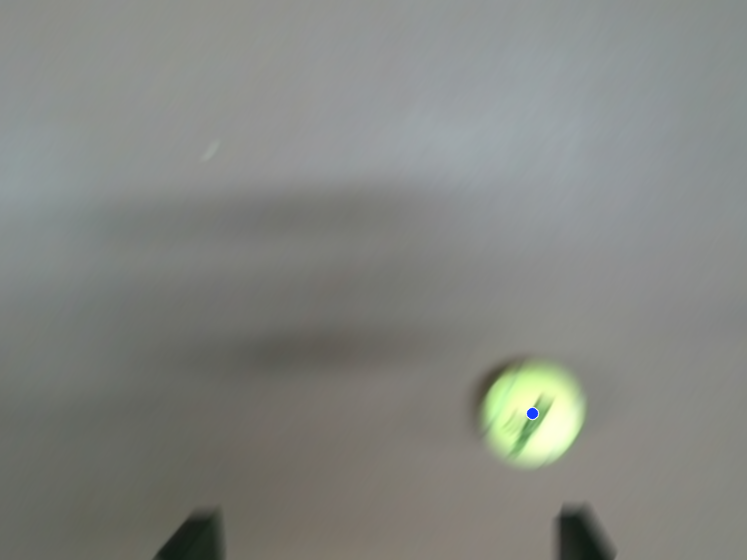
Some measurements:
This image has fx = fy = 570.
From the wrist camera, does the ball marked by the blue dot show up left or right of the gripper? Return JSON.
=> {"result": "right"}
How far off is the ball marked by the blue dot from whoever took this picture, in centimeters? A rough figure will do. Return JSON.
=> {"result_cm": 38}
